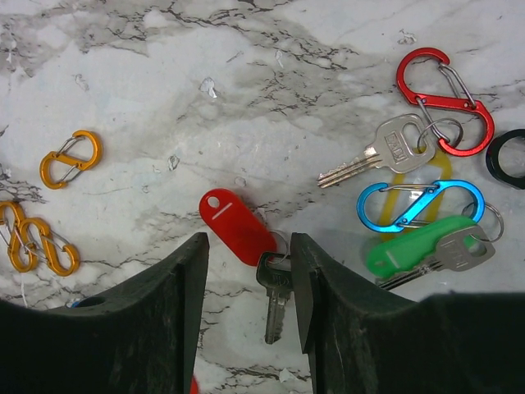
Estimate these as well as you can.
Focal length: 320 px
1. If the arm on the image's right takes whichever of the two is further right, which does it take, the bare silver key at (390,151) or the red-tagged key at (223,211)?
the bare silver key
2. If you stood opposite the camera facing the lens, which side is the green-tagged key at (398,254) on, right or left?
left
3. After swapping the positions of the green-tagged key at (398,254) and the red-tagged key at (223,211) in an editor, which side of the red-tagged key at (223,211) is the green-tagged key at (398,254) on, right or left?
left
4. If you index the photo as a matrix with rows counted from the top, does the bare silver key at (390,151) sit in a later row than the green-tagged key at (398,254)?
no
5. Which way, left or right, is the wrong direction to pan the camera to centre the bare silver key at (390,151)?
left
